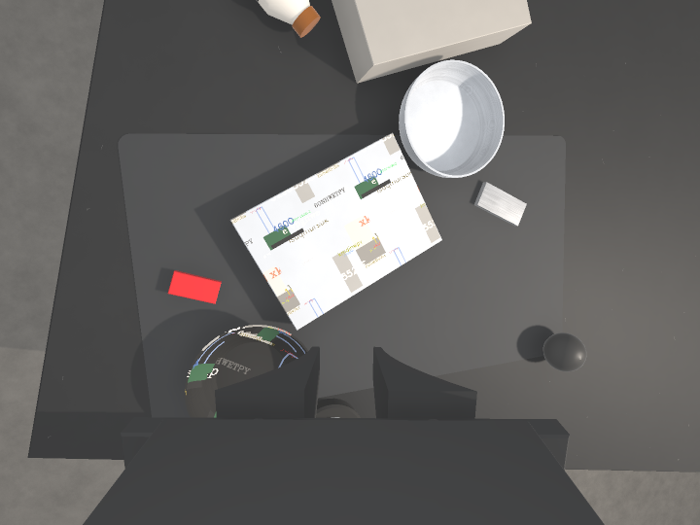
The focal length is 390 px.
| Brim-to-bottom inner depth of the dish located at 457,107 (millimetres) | 37 |
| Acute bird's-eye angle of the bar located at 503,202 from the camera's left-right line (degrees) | 23 |
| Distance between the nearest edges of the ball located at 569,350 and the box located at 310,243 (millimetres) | 241 |
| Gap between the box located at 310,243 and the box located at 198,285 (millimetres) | 45 |
